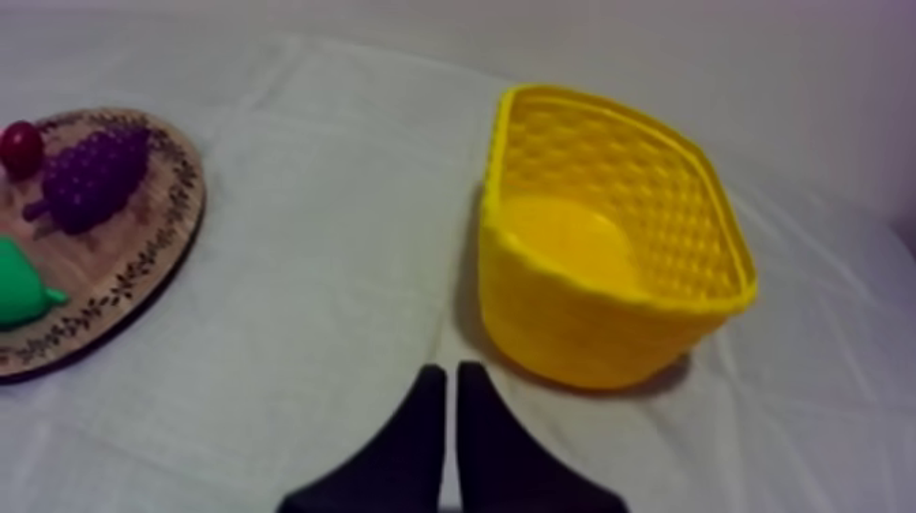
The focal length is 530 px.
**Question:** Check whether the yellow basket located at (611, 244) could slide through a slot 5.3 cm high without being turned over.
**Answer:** No.

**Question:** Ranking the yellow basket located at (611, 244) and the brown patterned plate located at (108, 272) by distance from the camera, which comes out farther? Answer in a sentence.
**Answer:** That would be the yellow basket.

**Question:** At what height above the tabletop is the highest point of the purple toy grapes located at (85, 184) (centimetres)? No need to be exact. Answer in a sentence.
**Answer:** Its top is 5 cm up.

